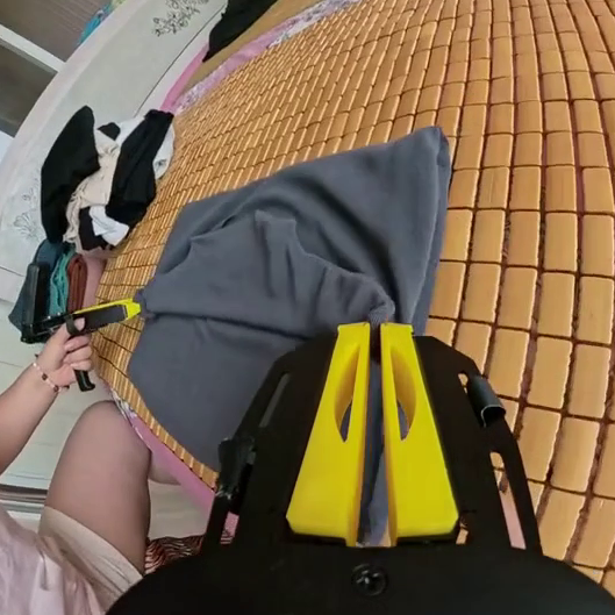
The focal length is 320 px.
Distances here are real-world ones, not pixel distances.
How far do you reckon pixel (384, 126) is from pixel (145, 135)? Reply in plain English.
Close to 0.654 m.
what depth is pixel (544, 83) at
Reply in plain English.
About 0.180 m from the camera.
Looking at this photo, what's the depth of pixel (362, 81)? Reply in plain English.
0.333 m or so.
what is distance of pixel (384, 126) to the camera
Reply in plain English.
It's 0.279 m away.
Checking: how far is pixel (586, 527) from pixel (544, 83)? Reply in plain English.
It's about 0.311 m.
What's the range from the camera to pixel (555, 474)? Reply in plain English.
Roughly 0.116 m.
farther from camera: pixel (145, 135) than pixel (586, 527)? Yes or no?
yes
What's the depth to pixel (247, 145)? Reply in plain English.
Roughly 0.477 m.
